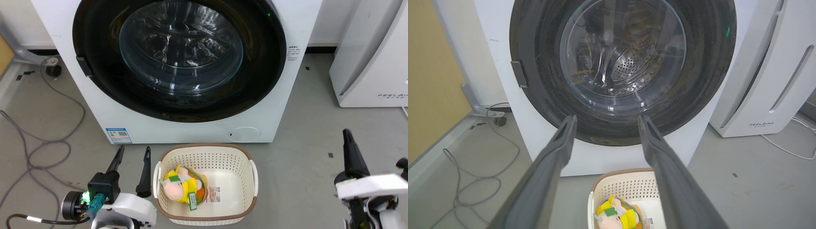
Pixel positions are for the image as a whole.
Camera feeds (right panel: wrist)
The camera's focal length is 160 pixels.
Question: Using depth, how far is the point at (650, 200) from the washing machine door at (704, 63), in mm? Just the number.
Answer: 477

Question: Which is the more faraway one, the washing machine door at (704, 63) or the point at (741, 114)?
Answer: point at (741, 114)

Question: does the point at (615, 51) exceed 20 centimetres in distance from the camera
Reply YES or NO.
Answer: YES.

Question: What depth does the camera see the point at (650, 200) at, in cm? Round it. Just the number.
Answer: 55

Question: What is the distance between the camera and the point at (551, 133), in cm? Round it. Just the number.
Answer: 48

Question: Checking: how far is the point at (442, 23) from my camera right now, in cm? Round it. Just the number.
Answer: 71

